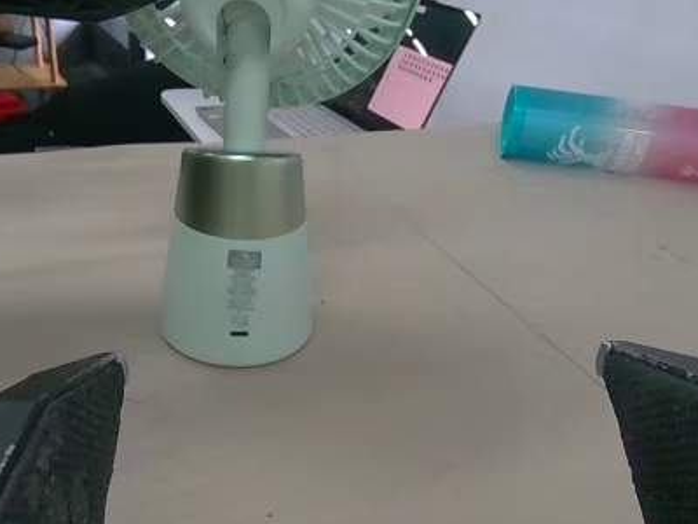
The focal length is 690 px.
1. Depth to pixel (x=376, y=46), please.
The camera is 33.3 cm from pixel (x=376, y=46).
2. Estimate how far from the lens pixel (x=688, y=486) is.
Approximately 8.0 cm.
3. What distance separates pixel (x=285, y=393) from the camera?
Its depth is about 32.4 cm.
4. depth from camera for pixel (x=625, y=383)
Pixel (x=625, y=383) sits about 9.8 cm away.
5. How much extra depth does pixel (x=693, y=137) have over pixel (x=679, y=339)?
Roughly 22.8 cm farther from the camera.
